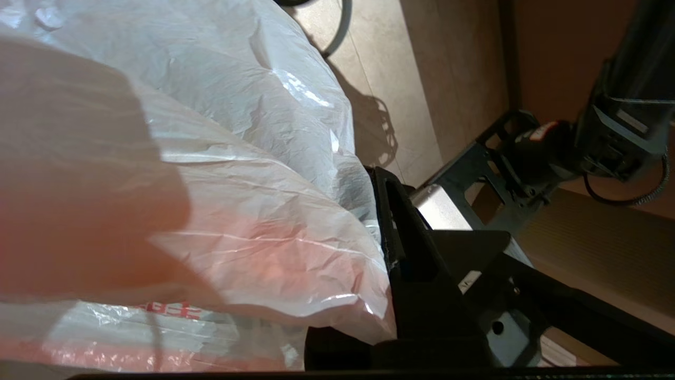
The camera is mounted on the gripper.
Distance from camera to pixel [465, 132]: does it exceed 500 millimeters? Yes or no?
yes

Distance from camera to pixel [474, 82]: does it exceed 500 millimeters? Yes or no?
yes

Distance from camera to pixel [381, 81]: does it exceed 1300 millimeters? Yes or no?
no

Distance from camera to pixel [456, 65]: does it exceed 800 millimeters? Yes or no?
yes

